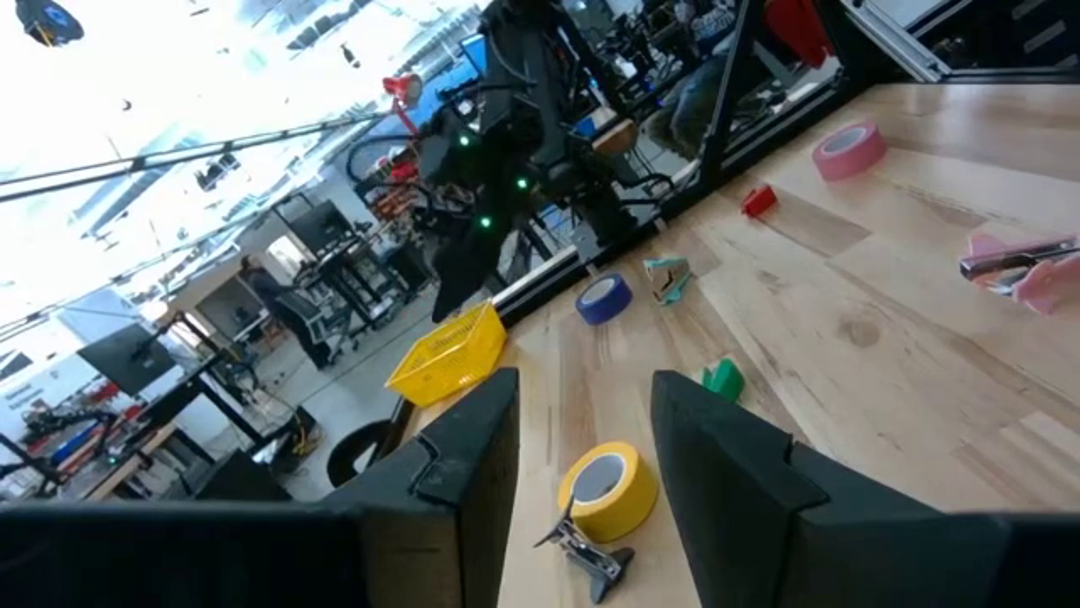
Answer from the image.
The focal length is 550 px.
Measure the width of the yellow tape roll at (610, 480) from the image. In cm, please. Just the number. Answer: 5.6
